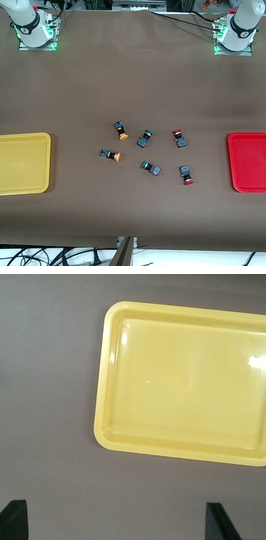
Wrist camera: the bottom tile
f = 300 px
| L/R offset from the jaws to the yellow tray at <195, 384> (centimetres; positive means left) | -11.8 |
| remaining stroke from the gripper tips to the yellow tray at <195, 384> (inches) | 15.8 |
